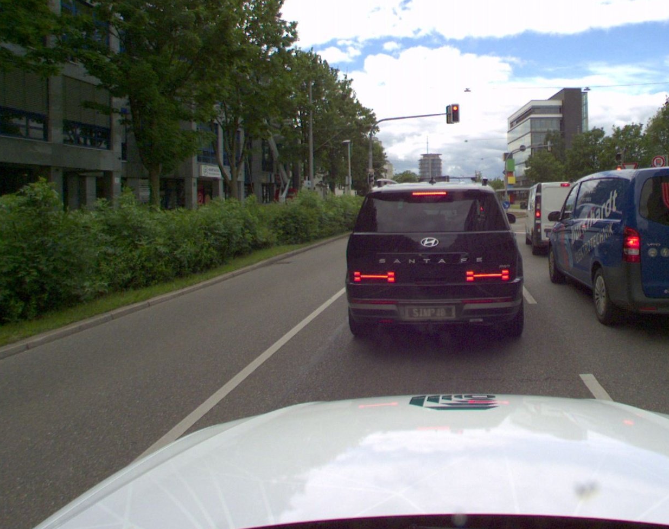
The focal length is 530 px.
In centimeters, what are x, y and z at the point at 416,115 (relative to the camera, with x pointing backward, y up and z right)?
(-2760, 792, 453)

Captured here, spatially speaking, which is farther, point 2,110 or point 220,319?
point 2,110

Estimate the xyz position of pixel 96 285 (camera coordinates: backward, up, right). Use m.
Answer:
(-8.54, -0.23, -3.26)

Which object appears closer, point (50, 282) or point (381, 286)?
point (381, 286)

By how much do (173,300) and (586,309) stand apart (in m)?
6.74

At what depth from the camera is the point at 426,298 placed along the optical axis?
16.5ft

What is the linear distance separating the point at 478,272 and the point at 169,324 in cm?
453

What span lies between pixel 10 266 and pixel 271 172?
40.9 metres

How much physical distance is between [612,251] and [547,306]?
1672 millimetres

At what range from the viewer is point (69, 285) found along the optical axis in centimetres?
888

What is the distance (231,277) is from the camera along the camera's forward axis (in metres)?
12.5

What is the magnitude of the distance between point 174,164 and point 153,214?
11.0 metres

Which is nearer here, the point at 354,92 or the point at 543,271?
the point at 543,271

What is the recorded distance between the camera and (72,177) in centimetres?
2835

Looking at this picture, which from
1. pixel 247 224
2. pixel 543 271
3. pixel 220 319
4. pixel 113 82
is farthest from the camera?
pixel 113 82

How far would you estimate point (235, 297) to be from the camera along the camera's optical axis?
9.62 m

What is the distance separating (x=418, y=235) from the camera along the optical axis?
16.1 ft

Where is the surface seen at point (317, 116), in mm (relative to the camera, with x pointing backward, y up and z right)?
(-42409, 11759, -1141)

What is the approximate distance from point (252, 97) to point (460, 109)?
13.4 meters

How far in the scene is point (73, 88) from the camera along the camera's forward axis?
23.8 m

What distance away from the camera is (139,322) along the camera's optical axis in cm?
809

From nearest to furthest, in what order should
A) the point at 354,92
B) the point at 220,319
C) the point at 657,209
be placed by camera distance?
the point at 657,209 < the point at 220,319 < the point at 354,92

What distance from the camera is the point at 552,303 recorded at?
7226 millimetres
